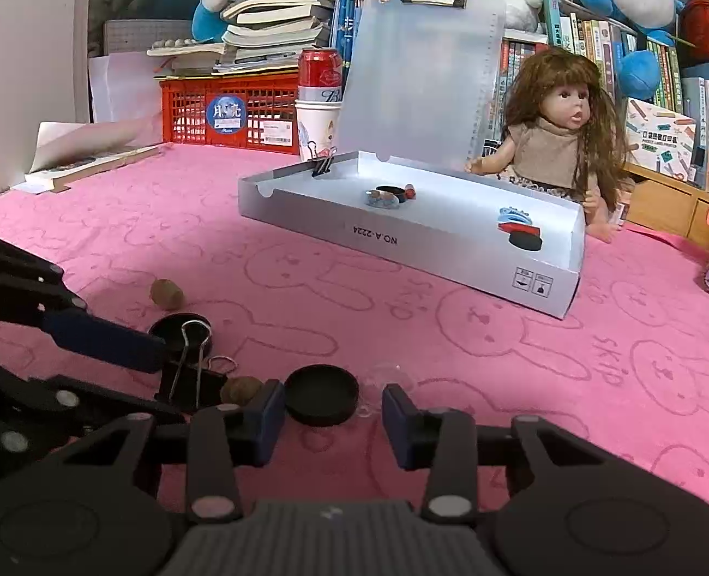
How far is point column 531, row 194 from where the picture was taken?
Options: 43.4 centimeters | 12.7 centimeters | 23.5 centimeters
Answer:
43.4 centimeters
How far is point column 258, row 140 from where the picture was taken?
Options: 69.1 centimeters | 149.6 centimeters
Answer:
69.1 centimeters
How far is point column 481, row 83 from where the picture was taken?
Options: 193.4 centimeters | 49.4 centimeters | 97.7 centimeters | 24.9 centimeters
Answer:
49.4 centimeters
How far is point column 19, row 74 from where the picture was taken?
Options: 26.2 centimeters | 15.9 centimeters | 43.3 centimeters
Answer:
43.3 centimeters
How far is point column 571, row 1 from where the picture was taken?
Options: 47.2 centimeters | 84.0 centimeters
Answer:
47.2 centimeters
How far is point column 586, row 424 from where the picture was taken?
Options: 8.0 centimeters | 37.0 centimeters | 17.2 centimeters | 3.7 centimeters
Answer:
17.2 centimeters
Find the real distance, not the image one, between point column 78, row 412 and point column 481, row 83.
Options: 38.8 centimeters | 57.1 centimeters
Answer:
57.1 centimeters
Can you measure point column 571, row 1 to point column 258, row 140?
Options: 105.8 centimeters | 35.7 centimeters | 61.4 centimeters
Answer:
61.4 centimeters
